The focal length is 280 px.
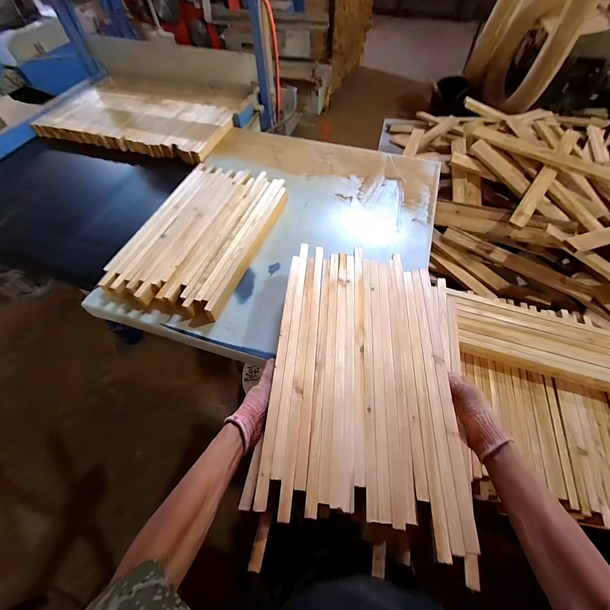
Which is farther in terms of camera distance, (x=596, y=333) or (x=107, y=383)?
(x=107, y=383)

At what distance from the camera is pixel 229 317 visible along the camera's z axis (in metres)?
0.706

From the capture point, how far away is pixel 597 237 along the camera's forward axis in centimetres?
87.8

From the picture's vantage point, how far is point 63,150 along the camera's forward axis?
3.614 feet

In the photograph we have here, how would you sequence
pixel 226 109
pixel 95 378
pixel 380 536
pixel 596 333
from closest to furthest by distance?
pixel 380 536 → pixel 596 333 → pixel 226 109 → pixel 95 378

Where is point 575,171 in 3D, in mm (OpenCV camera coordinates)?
(926, -455, 972)

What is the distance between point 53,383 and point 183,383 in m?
0.636

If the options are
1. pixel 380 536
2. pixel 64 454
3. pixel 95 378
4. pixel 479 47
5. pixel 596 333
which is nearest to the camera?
pixel 380 536

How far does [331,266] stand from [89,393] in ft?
4.928

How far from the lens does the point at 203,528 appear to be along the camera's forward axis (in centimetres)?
39.0

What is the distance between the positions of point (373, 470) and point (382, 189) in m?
0.837

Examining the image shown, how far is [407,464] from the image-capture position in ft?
1.449

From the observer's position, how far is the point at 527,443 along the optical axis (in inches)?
25.28

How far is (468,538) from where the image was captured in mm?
383

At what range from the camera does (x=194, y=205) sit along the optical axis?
850mm

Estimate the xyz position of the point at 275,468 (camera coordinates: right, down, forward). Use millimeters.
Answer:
(-45, 249, 434)

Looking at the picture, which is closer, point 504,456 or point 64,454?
point 504,456

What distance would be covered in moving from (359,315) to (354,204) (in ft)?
1.551

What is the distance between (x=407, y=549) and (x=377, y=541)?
4.3cm

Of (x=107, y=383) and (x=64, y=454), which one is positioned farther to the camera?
(x=107, y=383)

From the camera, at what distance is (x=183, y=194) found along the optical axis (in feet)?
2.894

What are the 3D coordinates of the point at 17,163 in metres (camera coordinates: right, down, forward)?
(-1.053, -0.518, 1.040)

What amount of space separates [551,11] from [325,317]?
220.6 centimetres
